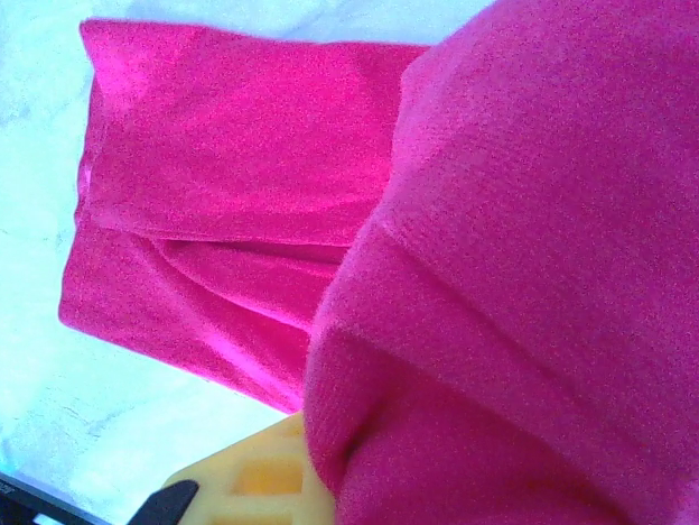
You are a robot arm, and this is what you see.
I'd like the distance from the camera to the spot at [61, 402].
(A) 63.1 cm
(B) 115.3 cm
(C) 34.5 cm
C
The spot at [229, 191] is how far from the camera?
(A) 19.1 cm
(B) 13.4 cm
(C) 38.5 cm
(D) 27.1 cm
D
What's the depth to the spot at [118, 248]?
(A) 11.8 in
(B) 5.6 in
A
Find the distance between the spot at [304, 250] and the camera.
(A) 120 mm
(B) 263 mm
B
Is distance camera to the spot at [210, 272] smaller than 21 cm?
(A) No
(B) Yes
A
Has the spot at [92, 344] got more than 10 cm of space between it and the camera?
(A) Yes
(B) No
A
